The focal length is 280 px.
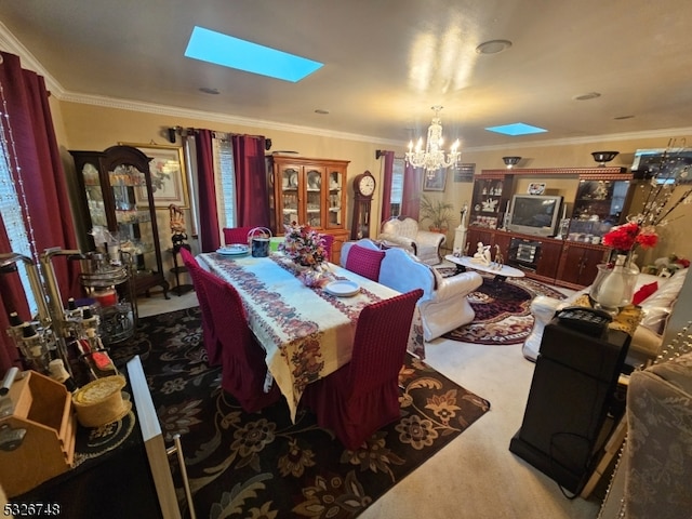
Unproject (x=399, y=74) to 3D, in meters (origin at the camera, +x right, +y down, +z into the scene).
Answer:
(0.40, -1.38, 2.09)

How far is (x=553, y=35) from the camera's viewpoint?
4.86 ft

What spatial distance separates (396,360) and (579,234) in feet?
14.4

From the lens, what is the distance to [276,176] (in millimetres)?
3922

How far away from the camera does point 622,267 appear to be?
5.26ft

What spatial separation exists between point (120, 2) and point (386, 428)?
8.83 ft

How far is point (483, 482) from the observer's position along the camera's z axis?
1.47m

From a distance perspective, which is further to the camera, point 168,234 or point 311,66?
point 168,234

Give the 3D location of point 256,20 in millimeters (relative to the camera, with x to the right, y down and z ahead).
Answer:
(-466, -1252, 1471)

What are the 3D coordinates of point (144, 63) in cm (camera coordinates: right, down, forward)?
(-148, -144, 206)

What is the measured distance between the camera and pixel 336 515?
1.30 m

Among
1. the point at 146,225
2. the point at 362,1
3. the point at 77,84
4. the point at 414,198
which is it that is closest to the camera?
the point at 362,1

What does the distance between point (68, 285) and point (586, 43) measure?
411 cm

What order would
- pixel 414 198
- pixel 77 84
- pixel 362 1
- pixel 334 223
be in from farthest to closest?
pixel 414 198 > pixel 334 223 > pixel 77 84 > pixel 362 1

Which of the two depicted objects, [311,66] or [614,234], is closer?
[614,234]

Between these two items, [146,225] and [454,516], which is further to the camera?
[146,225]

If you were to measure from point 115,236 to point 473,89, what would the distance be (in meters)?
3.72

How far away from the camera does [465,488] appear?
144cm

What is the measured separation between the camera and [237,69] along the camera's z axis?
2.14m

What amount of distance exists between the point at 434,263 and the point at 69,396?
5.03m

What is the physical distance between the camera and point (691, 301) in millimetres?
1116

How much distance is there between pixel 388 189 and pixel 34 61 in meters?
4.65

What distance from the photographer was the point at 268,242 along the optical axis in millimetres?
2727
